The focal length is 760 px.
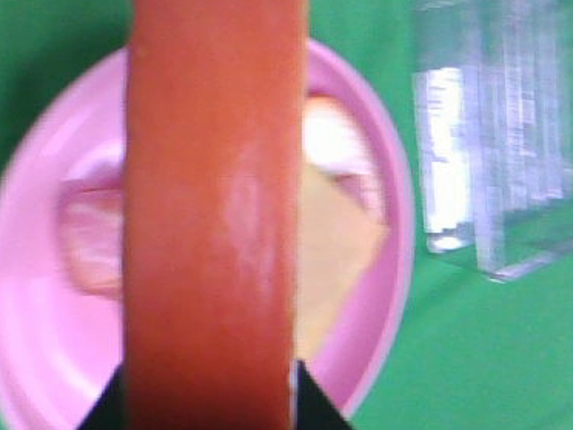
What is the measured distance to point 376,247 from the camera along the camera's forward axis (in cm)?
37.1

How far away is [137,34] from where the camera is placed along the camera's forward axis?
79 millimetres

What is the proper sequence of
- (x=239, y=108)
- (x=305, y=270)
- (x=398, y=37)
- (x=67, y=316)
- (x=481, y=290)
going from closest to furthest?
(x=239, y=108) → (x=67, y=316) → (x=305, y=270) → (x=398, y=37) → (x=481, y=290)

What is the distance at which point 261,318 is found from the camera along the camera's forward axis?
81 mm

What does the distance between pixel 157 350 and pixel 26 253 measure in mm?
225

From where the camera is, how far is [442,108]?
428mm

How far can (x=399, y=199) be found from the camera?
0.375 m

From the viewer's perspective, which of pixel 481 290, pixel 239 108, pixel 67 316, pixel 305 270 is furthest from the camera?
pixel 481 290

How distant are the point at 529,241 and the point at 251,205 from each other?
0.396 metres

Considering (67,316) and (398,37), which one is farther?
(398,37)

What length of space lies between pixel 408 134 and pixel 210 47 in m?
0.347

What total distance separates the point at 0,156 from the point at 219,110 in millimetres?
235

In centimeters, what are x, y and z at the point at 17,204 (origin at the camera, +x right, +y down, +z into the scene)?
(-9.9, -0.4, 27.3)

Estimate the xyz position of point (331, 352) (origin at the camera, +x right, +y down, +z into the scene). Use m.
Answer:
(0.022, 0.068, 0.382)

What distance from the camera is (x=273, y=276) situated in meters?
0.081

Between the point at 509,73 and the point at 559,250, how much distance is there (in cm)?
10.6

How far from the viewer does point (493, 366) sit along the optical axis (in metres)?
0.478

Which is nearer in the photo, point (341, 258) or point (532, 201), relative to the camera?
point (341, 258)

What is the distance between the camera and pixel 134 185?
0.258 feet

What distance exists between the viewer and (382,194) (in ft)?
1.225

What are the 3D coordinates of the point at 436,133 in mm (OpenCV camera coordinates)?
(81, -45, 427)

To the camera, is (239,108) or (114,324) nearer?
(239,108)

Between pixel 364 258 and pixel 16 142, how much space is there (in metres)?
0.168
